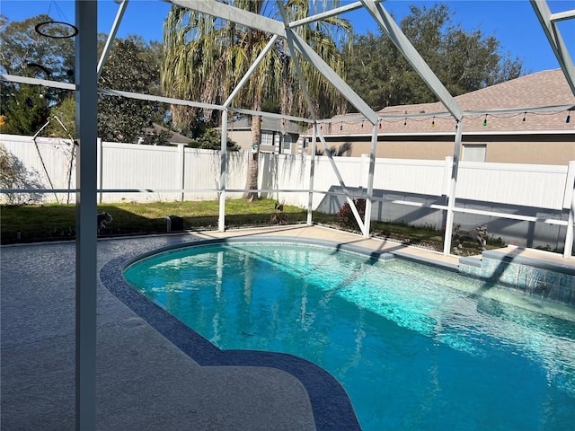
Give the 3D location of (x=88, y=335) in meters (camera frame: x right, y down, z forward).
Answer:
(-0.87, 0.52, 1.83)

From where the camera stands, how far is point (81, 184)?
5.61 ft

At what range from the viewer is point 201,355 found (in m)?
3.70

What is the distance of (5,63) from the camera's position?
6.67m

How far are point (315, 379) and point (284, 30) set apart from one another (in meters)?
6.48

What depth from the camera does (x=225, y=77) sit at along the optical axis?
12039mm

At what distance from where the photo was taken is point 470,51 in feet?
103

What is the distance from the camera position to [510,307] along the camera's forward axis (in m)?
6.50

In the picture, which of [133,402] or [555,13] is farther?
[555,13]

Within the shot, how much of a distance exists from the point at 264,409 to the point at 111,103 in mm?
15943

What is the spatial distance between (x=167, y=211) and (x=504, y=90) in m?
11.9

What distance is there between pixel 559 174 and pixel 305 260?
531 cm

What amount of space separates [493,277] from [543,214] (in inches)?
108

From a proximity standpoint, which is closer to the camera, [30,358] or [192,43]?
[30,358]

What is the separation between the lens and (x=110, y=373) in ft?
10.5

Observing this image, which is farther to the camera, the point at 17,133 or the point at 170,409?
the point at 17,133

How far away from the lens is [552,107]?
7.19 meters

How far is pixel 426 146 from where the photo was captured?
1380 cm

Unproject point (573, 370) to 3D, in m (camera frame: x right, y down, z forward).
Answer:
(3.13, 1.70, 4.58)

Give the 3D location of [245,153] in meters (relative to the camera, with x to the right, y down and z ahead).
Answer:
(-1.60, -2.39, 15.98)

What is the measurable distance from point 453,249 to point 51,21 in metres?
8.82

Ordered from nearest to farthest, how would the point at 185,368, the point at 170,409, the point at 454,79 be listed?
the point at 170,409, the point at 185,368, the point at 454,79

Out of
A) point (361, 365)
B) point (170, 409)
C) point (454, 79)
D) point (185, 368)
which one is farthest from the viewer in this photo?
point (454, 79)
